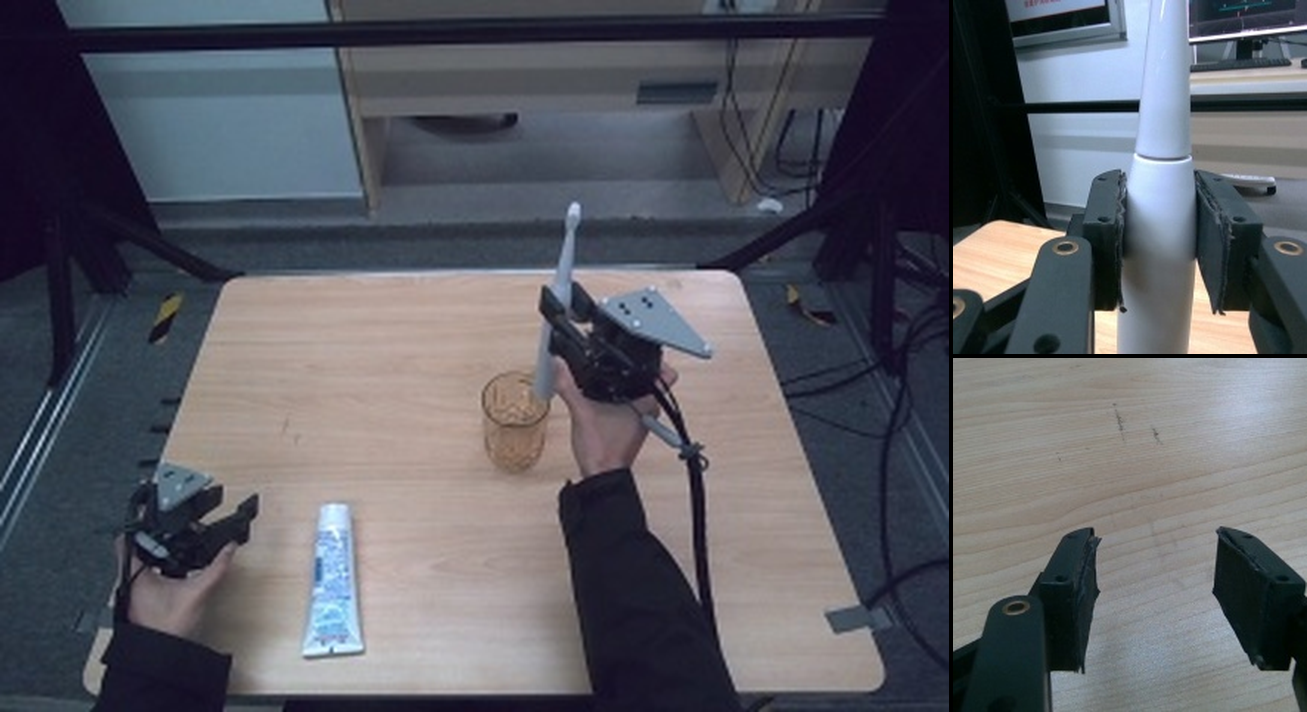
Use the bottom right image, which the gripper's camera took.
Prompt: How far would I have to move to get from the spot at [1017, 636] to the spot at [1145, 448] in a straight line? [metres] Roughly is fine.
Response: The distance is about 0.16 m.

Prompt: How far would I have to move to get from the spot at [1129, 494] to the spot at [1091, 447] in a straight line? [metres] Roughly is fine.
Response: The distance is about 0.05 m.

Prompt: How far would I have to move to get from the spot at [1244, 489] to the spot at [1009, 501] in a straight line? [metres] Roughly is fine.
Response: The distance is about 0.13 m.

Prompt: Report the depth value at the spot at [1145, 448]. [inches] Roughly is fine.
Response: Its depth is about 8 in.

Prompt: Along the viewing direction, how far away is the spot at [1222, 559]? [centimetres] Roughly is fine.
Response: I'd say 10 cm.

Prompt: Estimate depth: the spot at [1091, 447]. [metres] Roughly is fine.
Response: Close to 0.20 m.

